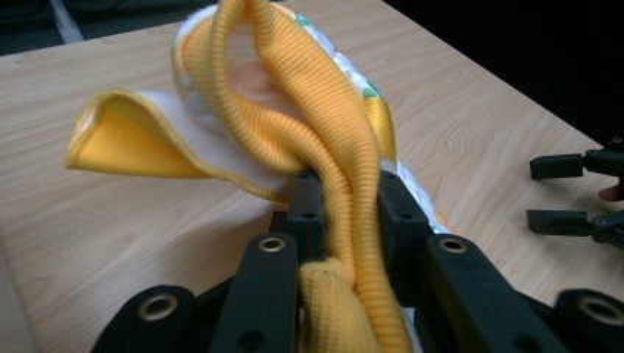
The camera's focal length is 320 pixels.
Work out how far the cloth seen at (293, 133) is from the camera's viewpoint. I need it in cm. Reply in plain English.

The depth is 10.8 centimeters.

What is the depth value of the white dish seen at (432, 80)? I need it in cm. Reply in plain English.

I can't answer that: there isn't a white dish in the photo.

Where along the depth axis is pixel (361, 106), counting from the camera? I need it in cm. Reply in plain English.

I'd estimate 11.5 centimeters.

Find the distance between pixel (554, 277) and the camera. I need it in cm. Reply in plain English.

Pixel (554, 277) sits about 25.4 centimeters away.

